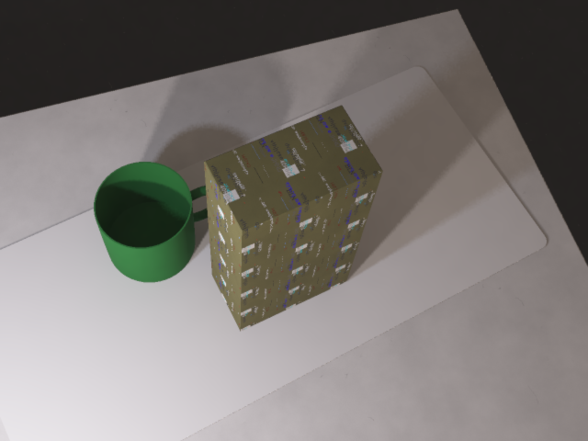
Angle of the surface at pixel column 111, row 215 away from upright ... 1 deg
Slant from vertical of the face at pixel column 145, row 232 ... 90 deg
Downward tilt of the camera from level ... 65 deg
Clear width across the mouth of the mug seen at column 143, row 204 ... 3.6 inches
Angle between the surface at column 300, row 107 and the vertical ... 90 deg
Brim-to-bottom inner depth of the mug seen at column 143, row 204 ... 3.4 inches
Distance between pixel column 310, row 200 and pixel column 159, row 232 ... 11.6 inches
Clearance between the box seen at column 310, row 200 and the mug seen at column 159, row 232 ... 1.1 inches
